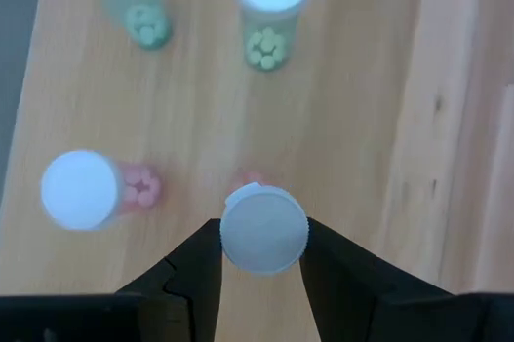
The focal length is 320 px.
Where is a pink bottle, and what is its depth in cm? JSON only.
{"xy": [263, 227], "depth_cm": 9.1}
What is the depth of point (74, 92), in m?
0.164
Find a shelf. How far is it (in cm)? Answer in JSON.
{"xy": [355, 127], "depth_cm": 15.6}
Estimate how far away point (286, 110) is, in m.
0.158
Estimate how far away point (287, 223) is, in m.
0.092
